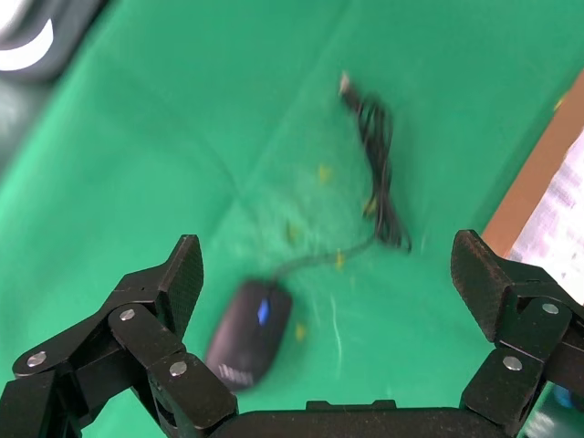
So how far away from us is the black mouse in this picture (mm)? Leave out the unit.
327

